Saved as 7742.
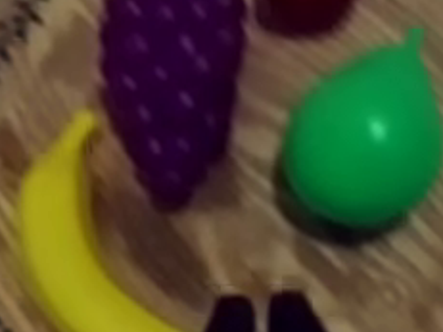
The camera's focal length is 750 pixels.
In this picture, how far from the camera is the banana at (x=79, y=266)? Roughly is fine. 30 centimeters
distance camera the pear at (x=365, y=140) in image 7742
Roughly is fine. 29 centimeters
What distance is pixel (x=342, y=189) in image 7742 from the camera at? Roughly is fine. 29 centimeters
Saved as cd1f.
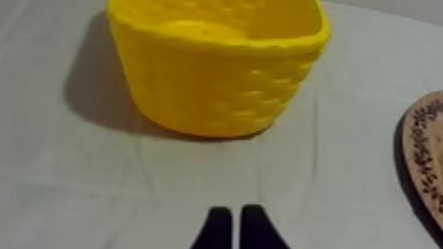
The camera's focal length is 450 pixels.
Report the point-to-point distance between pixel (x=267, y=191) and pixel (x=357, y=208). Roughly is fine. 8 centimeters
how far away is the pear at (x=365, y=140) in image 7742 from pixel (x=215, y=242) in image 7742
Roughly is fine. 9 centimeters
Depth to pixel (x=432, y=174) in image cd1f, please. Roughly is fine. 41 centimeters
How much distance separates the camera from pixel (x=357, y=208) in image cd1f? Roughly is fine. 38 centimeters
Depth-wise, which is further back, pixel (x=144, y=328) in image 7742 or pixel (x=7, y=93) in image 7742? Pixel (x=7, y=93) in image 7742
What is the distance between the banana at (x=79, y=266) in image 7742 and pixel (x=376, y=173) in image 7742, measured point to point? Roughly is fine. 13 centimeters
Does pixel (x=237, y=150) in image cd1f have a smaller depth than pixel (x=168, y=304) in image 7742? No
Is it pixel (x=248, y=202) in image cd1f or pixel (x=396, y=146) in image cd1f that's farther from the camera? Pixel (x=396, y=146) in image cd1f
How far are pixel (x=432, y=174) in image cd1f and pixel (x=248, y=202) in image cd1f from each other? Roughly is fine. 19 centimeters
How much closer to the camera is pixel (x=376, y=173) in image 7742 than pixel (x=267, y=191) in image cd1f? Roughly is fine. 9 centimeters
